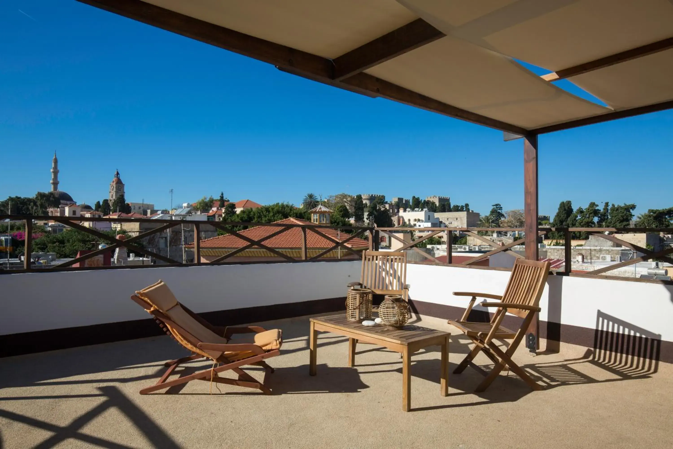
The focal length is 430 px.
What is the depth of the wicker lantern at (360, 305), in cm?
353.9
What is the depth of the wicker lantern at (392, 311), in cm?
332.0
